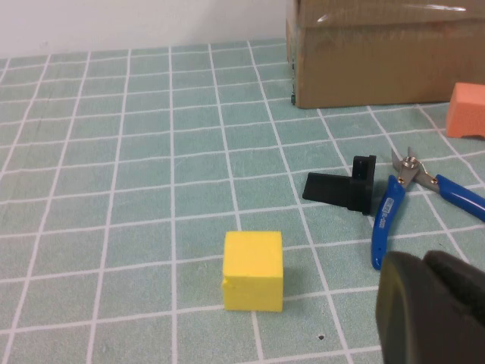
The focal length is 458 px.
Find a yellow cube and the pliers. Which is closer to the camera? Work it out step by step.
Yellow cube: pixel (254, 270), depth ~ 26.0 cm
Pliers: pixel (387, 220), depth ~ 32.3 cm
Compare the depths: 26.0 < 32.3
Closer: yellow cube
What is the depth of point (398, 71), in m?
0.424
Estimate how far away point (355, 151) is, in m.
0.397
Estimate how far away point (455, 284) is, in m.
0.093
